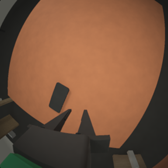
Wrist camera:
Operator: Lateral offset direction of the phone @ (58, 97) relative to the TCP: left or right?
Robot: Confirmed: left.
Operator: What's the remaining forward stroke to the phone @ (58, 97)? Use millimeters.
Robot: Something like 204 mm.
